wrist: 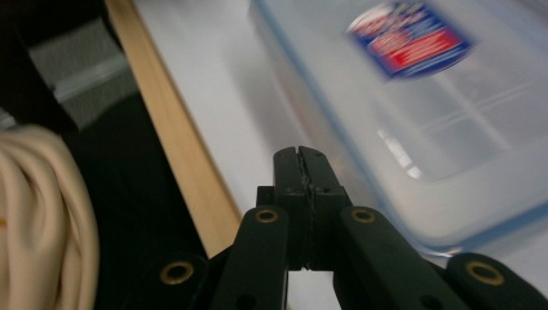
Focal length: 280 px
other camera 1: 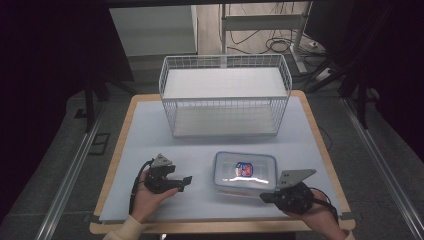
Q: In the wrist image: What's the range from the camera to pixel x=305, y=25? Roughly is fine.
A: It's roughly 16 centimeters from the lens.
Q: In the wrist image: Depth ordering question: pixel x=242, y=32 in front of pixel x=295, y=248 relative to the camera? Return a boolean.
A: False
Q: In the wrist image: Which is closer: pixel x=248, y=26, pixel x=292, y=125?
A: Pixel x=292, y=125 is the nearer one.
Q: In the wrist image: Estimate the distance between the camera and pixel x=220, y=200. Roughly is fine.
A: Approximately 20 centimeters.
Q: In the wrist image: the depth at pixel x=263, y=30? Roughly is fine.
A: 18 centimeters, roughly.
